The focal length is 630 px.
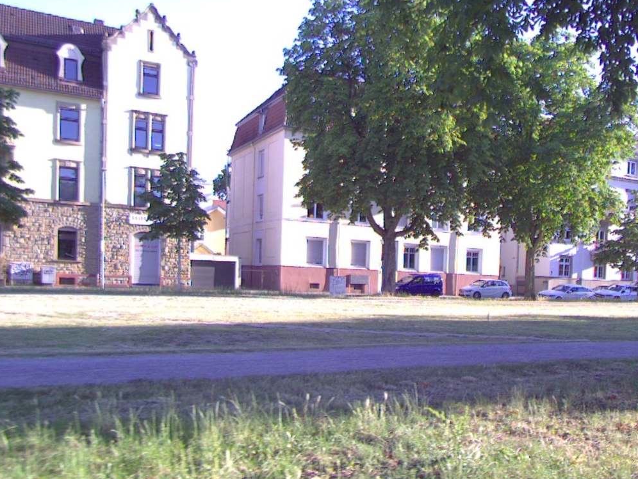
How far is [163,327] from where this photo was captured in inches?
521

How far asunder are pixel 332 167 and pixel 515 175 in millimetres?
13459

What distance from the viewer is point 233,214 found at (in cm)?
5616

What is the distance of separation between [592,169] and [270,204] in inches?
899

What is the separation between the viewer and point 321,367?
27.6 feet

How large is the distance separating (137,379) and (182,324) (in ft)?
22.4

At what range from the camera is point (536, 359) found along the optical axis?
9.20 m

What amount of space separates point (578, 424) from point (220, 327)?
30.4ft

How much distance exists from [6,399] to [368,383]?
3.80 m

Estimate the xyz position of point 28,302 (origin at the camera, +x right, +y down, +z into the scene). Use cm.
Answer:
(-898, 192, 2031)

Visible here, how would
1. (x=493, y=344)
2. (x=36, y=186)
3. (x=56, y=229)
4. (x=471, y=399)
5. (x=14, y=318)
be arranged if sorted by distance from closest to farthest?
(x=471, y=399) < (x=493, y=344) < (x=14, y=318) < (x=36, y=186) < (x=56, y=229)

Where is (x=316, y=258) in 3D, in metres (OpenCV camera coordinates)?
(-0.17, 1.41, 47.29)

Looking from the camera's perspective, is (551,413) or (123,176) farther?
(123,176)

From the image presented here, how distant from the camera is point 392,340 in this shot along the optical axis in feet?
39.8

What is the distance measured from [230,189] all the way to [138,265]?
16596mm

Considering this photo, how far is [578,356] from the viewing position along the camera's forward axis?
32.2 ft

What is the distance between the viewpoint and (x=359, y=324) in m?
15.8

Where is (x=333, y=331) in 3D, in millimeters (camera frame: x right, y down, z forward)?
(322, 1913, 13505)

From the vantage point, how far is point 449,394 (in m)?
6.95

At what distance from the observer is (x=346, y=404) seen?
6224 millimetres

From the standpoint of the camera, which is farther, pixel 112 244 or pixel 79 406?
pixel 112 244

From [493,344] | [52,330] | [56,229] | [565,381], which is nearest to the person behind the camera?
[565,381]
